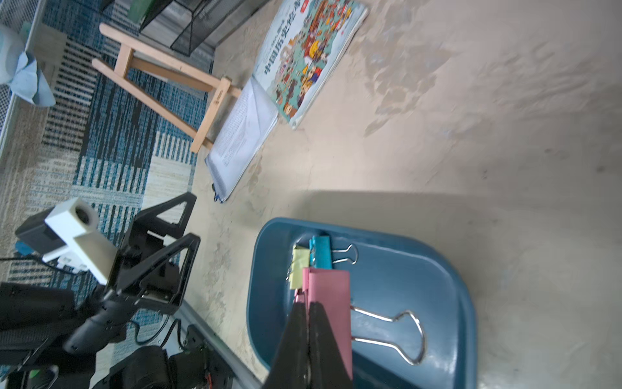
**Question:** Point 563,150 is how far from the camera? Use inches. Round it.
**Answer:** 7in.

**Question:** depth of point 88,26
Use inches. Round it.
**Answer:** 21in.

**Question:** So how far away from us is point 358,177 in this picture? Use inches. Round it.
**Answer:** 11in.

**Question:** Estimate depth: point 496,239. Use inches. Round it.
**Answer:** 7in.

